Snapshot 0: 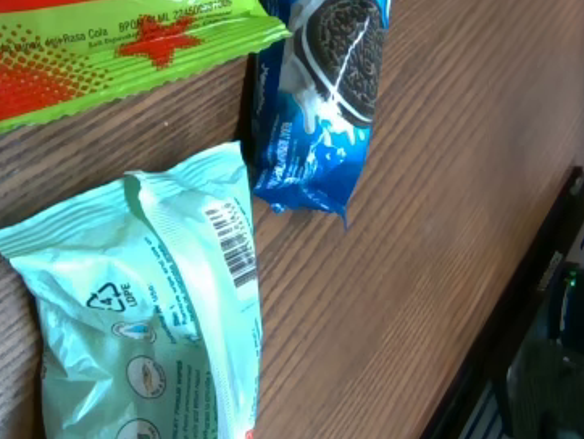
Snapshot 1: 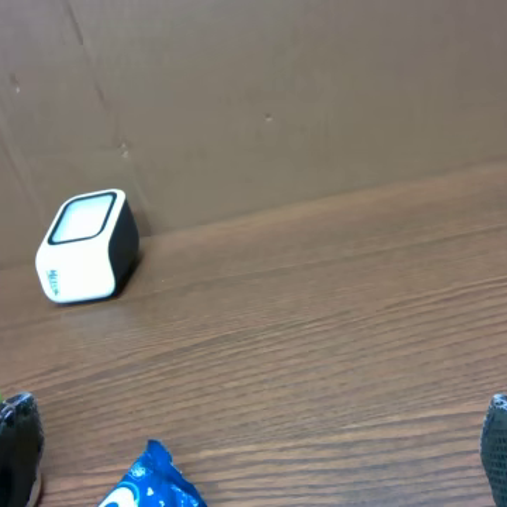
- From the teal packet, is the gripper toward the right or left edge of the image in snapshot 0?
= right
